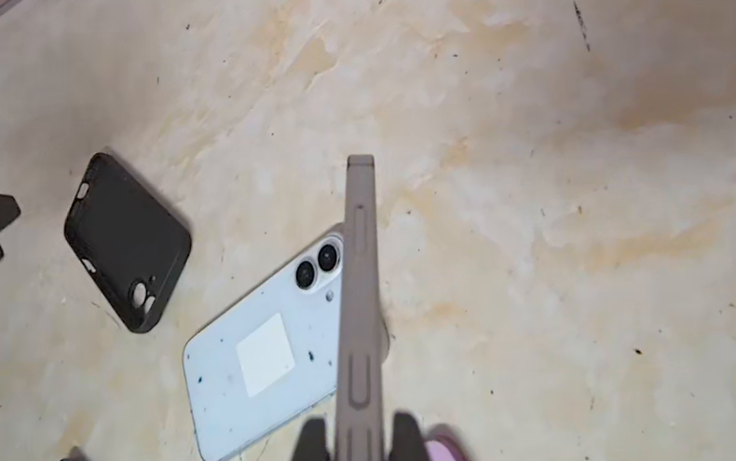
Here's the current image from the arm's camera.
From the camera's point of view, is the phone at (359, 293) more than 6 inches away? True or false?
False

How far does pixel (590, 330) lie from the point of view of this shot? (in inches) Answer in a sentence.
In camera coordinates, pixel (590, 330) has a depth of 10.9 inches.

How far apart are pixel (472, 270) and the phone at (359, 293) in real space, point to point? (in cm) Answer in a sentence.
Taking depth into account, pixel (472, 270) and the phone at (359, 293) are 21.0 centimetres apart.

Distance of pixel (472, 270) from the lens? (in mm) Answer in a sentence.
Measured from the camera, pixel (472, 270) is 310 millimetres away.

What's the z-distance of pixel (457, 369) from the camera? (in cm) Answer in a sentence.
In this image, the depth of pixel (457, 369) is roughly 31.1 centimetres.

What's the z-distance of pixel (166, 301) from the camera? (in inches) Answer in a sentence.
From the lens, pixel (166, 301) is about 17.4 inches away.

